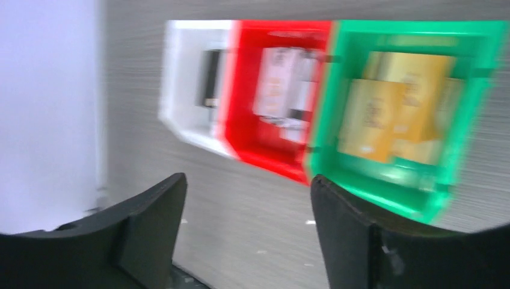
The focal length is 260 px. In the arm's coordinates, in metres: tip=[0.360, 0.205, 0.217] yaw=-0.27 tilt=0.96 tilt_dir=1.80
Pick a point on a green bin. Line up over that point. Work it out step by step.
Green bin: at (406, 186)
Spot straight below the gripper: (340, 153)
Offset right in the image ~ 0.068 m
Offset up in the image ~ -0.033 m
Image right, in the arm's axes = (cos(yaw), sin(yaw)) = (cos(-0.27), sin(-0.27)) = (0.964, -0.267)
Image up, in the arm's axes = (-sin(yaw), cos(yaw)) = (0.267, 0.964)
Move = offset right * image right + offset up * image up = 0.068 * (0.964, -0.267) + (-0.033) * (0.267, 0.964) = (0.057, -0.050) m
Target = tip + move = (0.360, 0.205) + (0.057, -0.050) = (0.417, 0.155) m
Distance to move = sqrt(0.057**2 + (-0.050)**2) = 0.076 m
Lined up to begin with (within 0.02 m)? 0.076 >= 0.02, so no
